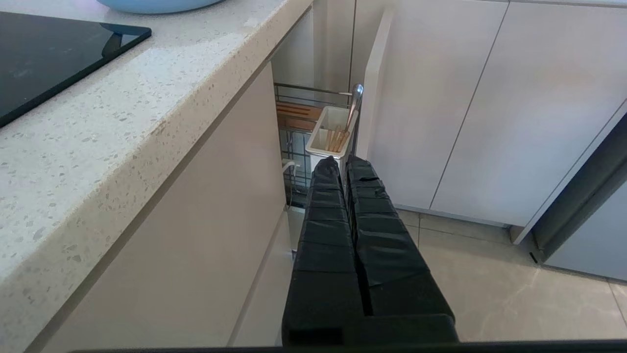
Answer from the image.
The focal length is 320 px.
<question>please estimate depth for the spot at pixel x=99, y=149
Answer in mm. Just the number.</question>
<answer>201</answer>
<question>How far is the spot at pixel x=269, y=93 from me, looking through this camera? Answer in mm. Just the number.</question>
<answer>489</answer>
<question>What's the z-distance of the spot at pixel x=418, y=14 from the camera? Answer in mm. Just the number.</question>
<answer>691</answer>
<question>Which of the two, the spot at pixel x=153, y=214 or the spot at pixel x=306, y=53, is further from the camera?</question>
<answer>spot at pixel x=306, y=53</answer>
